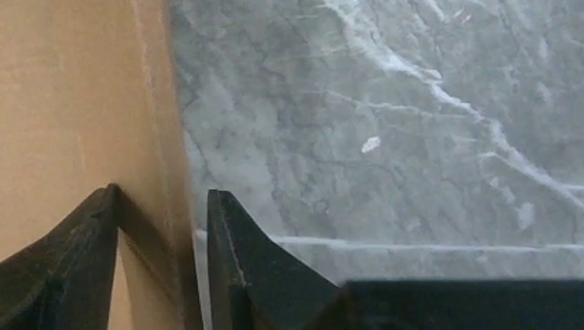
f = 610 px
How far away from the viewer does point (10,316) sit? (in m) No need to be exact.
0.07 metres
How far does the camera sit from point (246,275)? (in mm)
90 millimetres
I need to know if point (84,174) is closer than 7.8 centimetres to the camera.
no
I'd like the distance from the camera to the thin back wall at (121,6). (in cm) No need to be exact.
12 centimetres
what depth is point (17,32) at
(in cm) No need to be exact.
15 centimetres
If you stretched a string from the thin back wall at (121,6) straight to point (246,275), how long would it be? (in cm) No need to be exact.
7 centimetres
